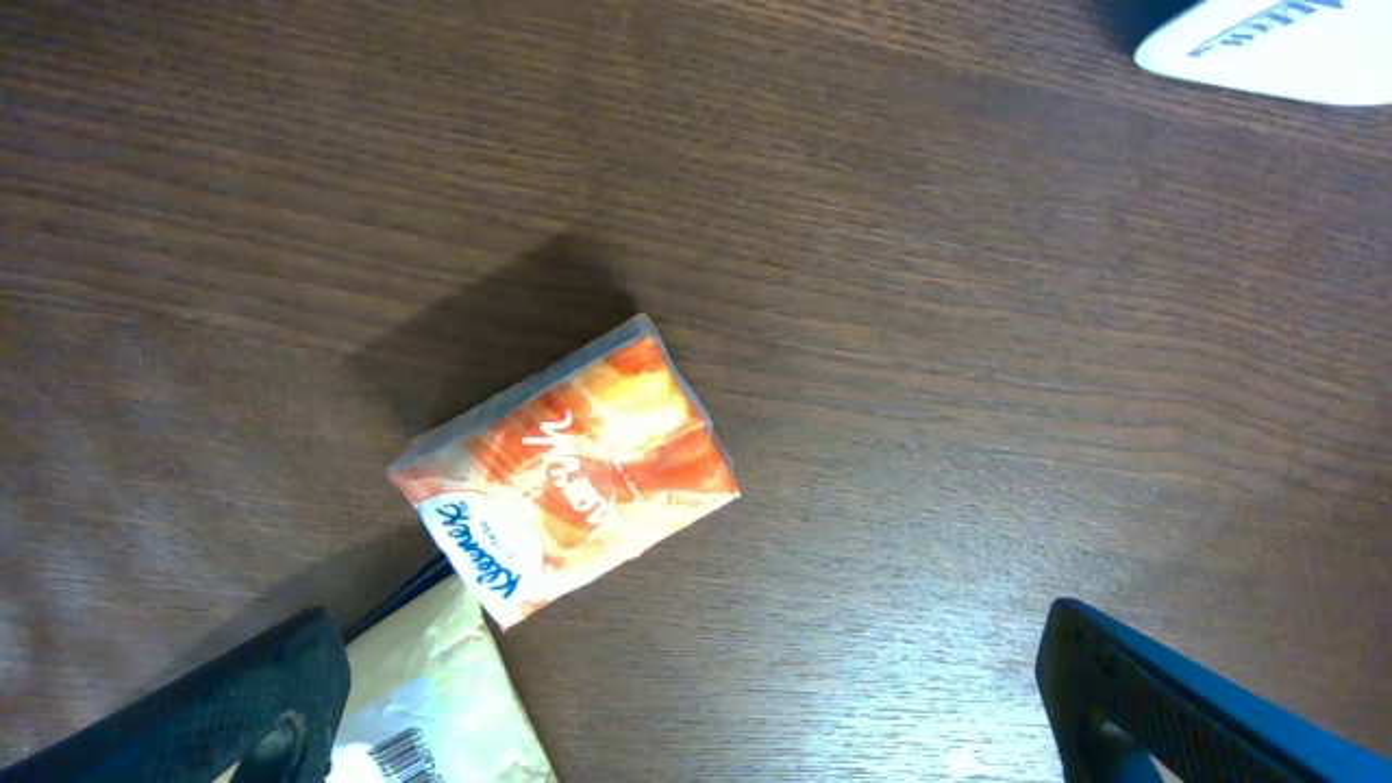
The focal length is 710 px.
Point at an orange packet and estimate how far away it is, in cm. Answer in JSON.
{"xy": [577, 468], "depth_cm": 17.3}
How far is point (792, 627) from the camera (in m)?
0.22
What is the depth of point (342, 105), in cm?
17.7
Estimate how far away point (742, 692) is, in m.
0.23
